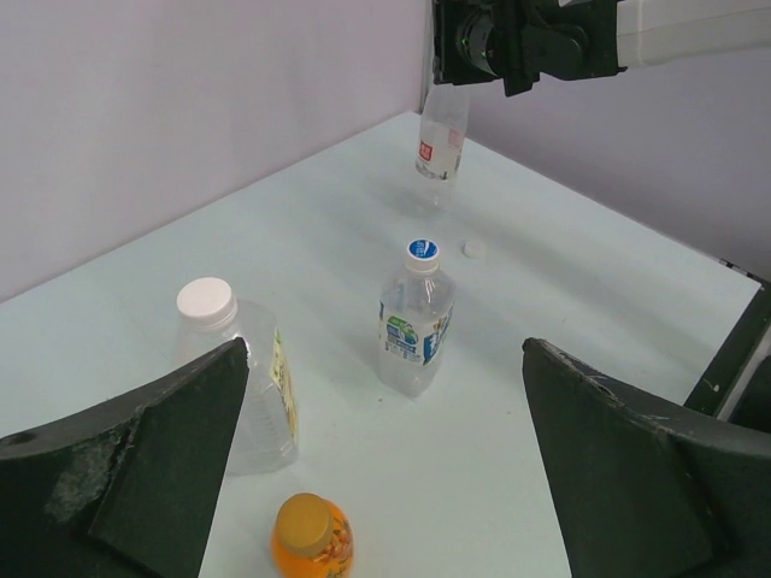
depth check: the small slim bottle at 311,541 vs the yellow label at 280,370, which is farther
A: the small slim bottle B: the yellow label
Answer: B
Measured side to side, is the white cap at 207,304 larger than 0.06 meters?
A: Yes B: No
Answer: B
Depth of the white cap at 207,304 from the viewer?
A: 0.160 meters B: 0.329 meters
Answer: B
